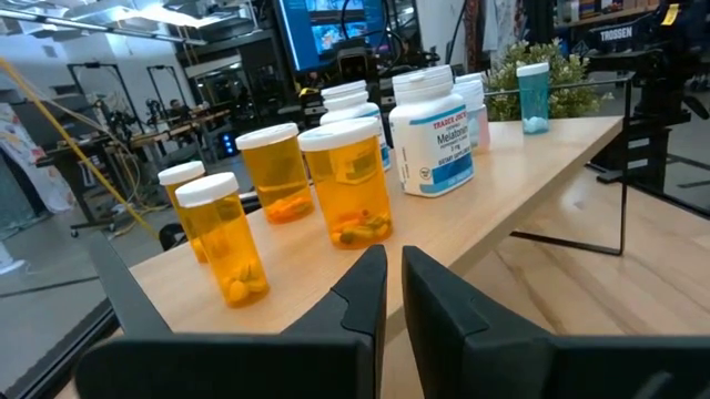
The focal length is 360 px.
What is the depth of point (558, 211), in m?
0.50
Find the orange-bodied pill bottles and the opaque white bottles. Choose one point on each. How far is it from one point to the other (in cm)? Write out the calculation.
Orange-bodied pill bottles: at (350, 190), depth ≈ 19.9 cm
Opaque white bottles: at (436, 122), depth ≈ 23.8 cm
Gap in the image plane ≈ 7.3 cm
Depth gap = 23.8 - 19.9 = 3.9 cm
Distance = sqrt(gap in the image plane^2 + depth gap^2) = sqrt(7.3^2 + 3.9^2) = 8.3 cm
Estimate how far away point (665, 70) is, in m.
0.69
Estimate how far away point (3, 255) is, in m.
3.46
